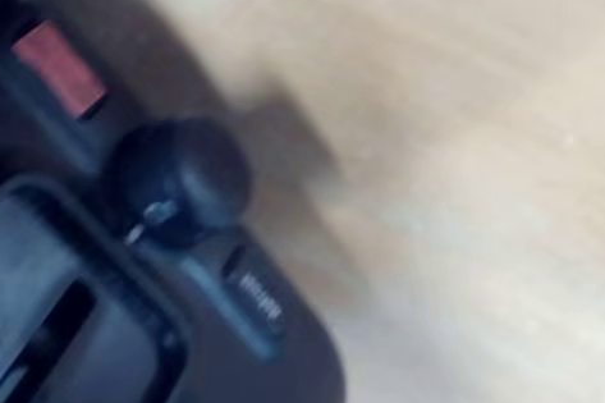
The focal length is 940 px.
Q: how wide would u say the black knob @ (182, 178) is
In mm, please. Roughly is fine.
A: 38 mm
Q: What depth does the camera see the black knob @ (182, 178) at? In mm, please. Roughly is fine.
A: 260 mm
